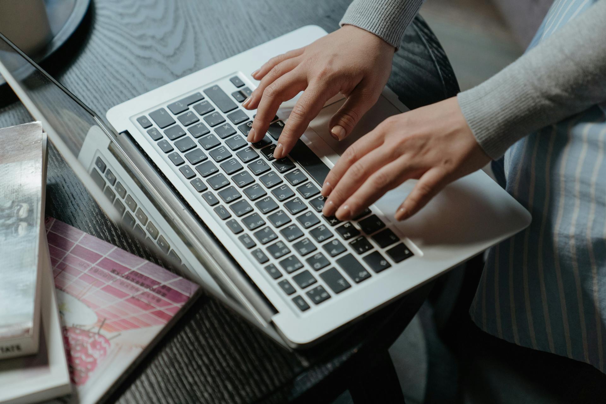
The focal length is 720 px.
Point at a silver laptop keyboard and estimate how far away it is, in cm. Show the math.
Location: (270, 196)
Endpoints: (166, 104), (362, 281)
Apparent size = √((362 - 166)² + (281 - 104)²) = 264 px
True size ≈ 26.3 cm
Depth = focal length × true size / apparent size = 720 × 26.3 / 264 = 71.7 cm
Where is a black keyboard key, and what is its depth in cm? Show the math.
Location: (353, 268)
Endpoints: (341, 257), (367, 278)
Apparent size = √((367 - 341)² + (278 - 257)²) = 33 px
True size ≈ 3.1 cm
Depth = focal length × true size / apparent size = 720 × 3.1 / 33 = 67.6 cm
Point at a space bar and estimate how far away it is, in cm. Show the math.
Location: (310, 162)
Endpoints: (294, 145), (325, 179)
Apparent size = √((325 - 294)² + (179 - 145)²) = 46 px
True size ≈ 4.7 cm
Depth = focal length × true size / apparent size = 720 × 4.7 / 46 = 73.6 cm
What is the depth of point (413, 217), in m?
0.703
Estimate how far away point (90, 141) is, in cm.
73.3
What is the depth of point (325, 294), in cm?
64.6
